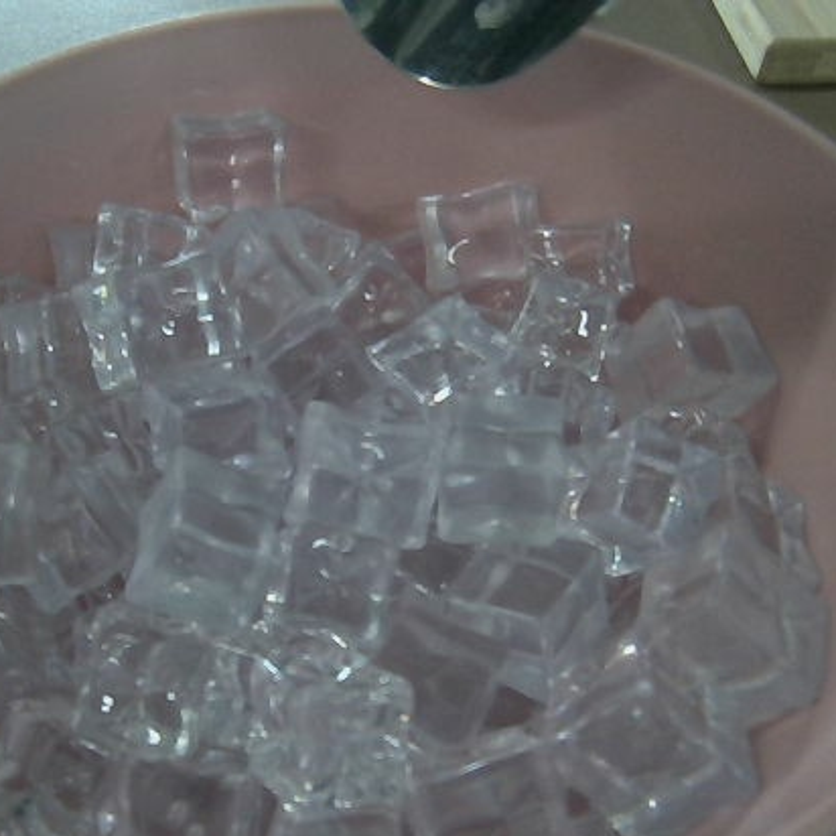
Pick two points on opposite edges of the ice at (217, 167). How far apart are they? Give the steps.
Actual span ≈ 2.6 cm
Endpoints: (173, 171), (284, 162)
Apparent span = √((284 − 173)² + (171 − 162)²) = 111 px
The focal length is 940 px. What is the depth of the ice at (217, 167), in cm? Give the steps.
Depth = focal length × actual span / apparent span = 940 × 2.6 / 111 = 22.0 cm
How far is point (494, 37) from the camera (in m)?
0.167
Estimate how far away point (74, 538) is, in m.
0.168
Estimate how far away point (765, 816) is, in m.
0.120
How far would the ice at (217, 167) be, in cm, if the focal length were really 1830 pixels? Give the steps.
Depth = focal length × actual span / apparent span = 1830 × 2.6 / 111 = 42.9 cm
